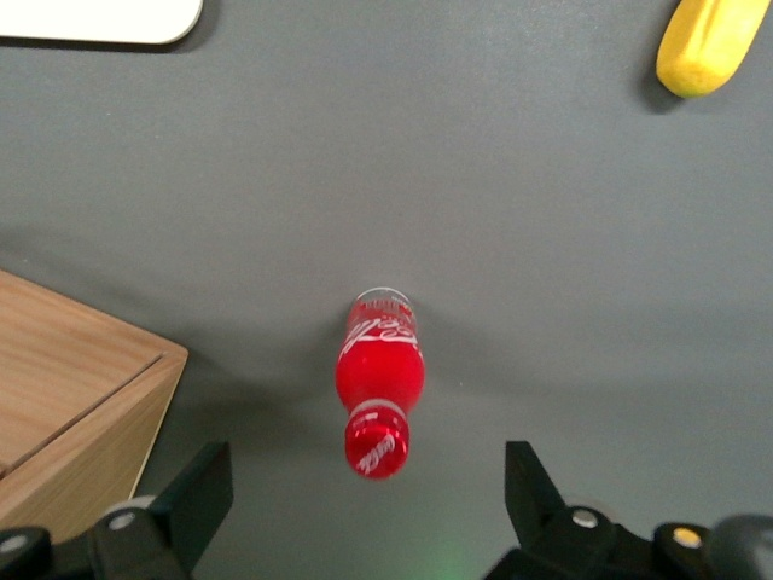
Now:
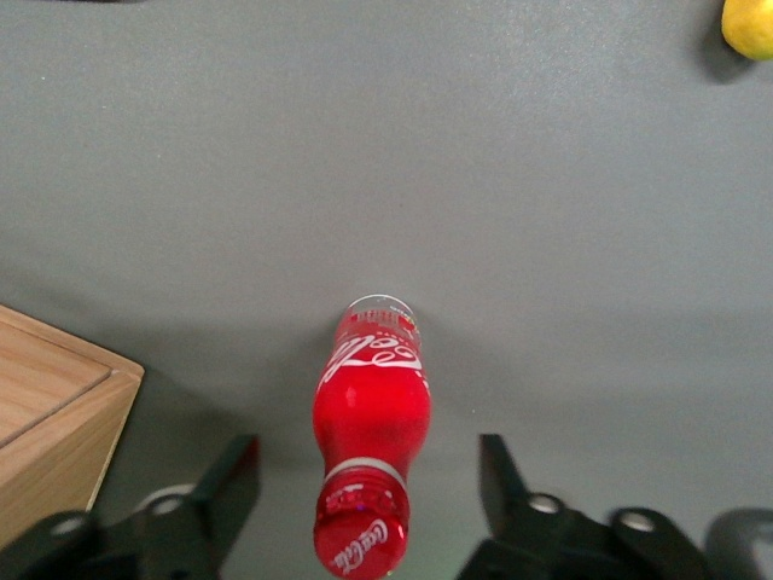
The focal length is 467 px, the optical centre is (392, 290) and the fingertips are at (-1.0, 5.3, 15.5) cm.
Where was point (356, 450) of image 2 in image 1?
[371, 395]
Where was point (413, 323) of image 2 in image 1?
[411, 310]
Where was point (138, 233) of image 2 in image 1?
[183, 239]
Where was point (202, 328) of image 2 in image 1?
[235, 316]
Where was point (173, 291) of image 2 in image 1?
[211, 287]
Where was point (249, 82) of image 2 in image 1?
[275, 116]
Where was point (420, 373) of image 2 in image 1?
[417, 347]
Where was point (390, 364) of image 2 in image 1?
[394, 339]
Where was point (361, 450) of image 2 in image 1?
[374, 395]
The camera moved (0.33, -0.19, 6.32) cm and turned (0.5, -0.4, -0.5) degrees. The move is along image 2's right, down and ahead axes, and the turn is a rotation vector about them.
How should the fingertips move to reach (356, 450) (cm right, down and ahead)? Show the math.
In image 1: (371, 395)
Lens distortion: small
With the camera's turn undone = (371, 395) rotated by (-0.5, 0.4, 0.5) degrees = (373, 399)
Parallax in y = 399 - 450 = -51 px
Pixels from centre = 399 - 290 = 109 px
Depth = (focal length * move down - pixels from centre * move ahead) / parallax = (467 * (-0.19) - 109 * 6.32) / (-51) = (-88.73 - 688.88) / (-51) = -777.61 / (-51) = 15.2 cm
Right of the camera = (x - centre x) * depth / focal length = (356 - 392) * 15.2 / 467 = -1.2 cm
Down from the camera = (y - centre y) * depth / focal length = (450 - 290) * 15.2 / 467 = 5.2 cm
From the fingertips = (right, down, depth) - fingertips = (-1.2, 5.2, 15.2) - (-1.0, 5.3, 15.5) = (-0.2, -0.1, -0.3) cm
If I closed now, would that point be between the fingertips? yes
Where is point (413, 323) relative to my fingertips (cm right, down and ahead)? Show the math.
In image 1: (411, 310)
Lens distortion: small
With the camera's turn undone = (411, 310) rotated by (-0.5, 0.4, 0.5) degrees = (414, 314)
Parallax in y = 314 - 323 = -9 px, too small to triangulate
Depth by eye ~ 28.5 cm
Right of the camera = (x - centre x) * depth / focal length = (413 - 392) * 28.5 / 467 = 1.3 cm
Down from the camera = (y - centre y) * depth / focal length = (323 - 290) * 28.5 / 467 = 2.0 cm
From the fingertips = (right, down, depth) - fingertips = (1.3, 2.0, 28.5) - (-1.0, 5.3, 15.5) = (2.3, -3.3, 13.0) cm
If I closed now, would that point be between the fingertips? no
